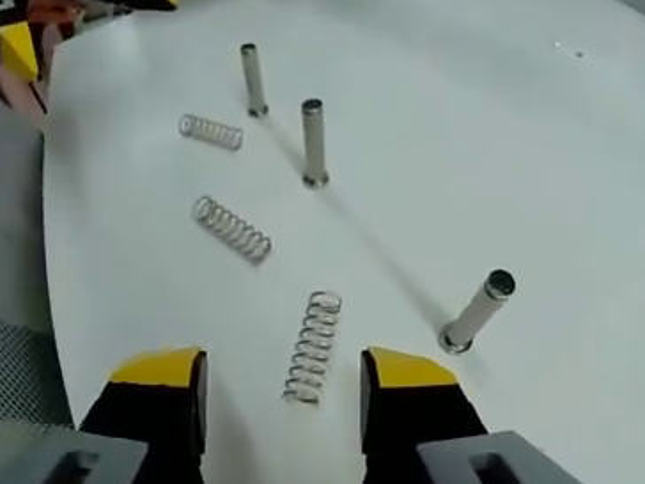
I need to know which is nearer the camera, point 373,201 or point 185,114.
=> Point 373,201 is in front.
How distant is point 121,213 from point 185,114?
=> That's roughly 10.7 cm.
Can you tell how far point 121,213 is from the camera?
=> 22.0 cm.
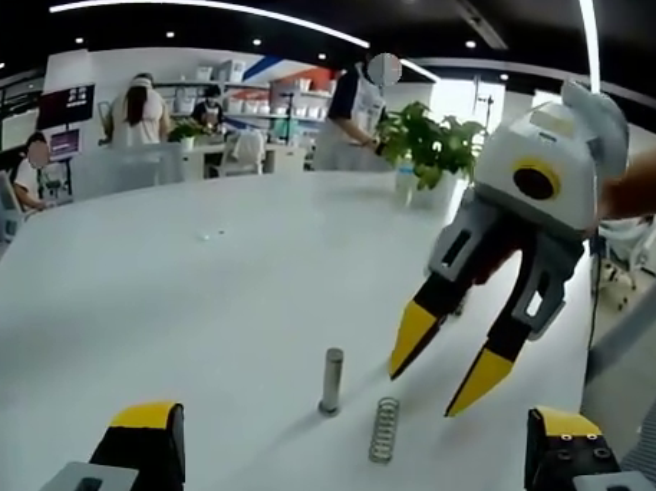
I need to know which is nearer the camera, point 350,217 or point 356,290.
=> Point 356,290 is in front.
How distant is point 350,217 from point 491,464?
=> That's roughly 59.8 cm.
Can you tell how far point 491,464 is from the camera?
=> 14.9 cm.
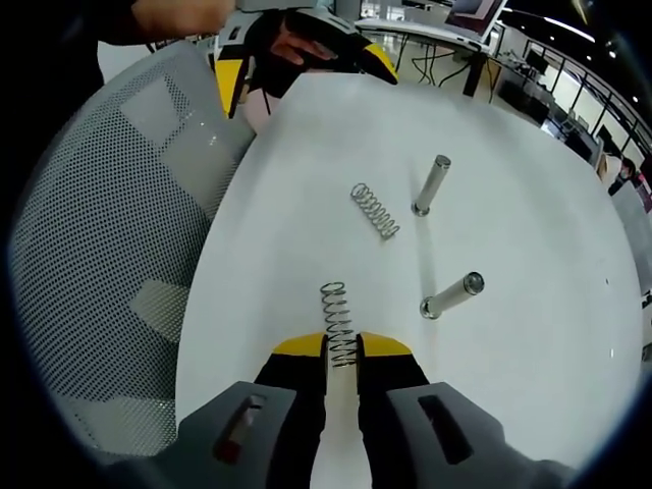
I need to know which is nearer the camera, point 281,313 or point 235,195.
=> Point 281,313 is in front.
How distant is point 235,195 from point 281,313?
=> That's roughly 12.3 cm.
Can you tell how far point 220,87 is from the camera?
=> 10.0 cm.
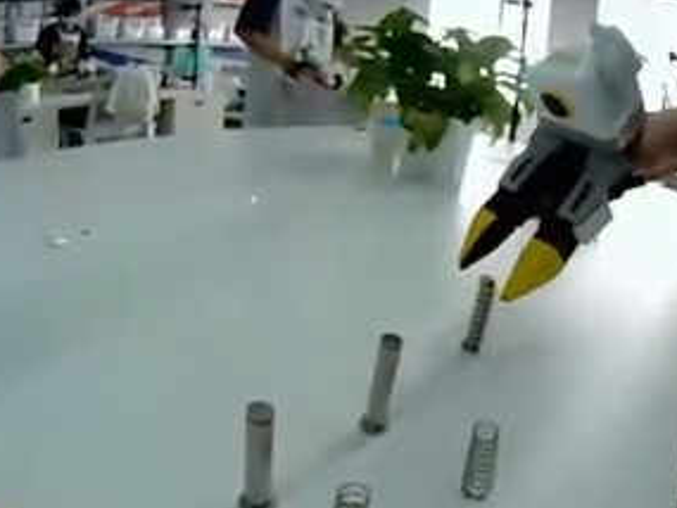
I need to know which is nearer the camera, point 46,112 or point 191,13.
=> Point 46,112 is in front.
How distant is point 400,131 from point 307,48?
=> That's roughly 73.7 cm.
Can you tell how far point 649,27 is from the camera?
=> 392.4 cm.
